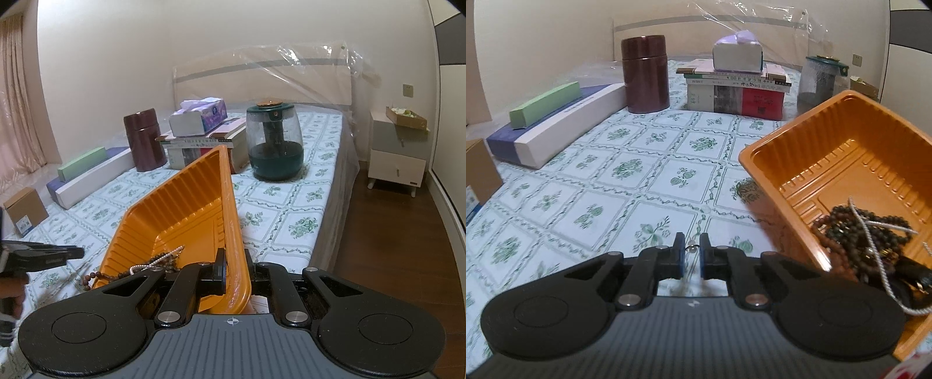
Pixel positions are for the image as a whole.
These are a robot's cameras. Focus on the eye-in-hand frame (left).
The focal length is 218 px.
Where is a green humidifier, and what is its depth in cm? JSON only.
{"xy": [274, 143], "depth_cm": 42.5}
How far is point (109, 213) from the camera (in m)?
0.454
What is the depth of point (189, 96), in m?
1.828
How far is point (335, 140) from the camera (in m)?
0.638
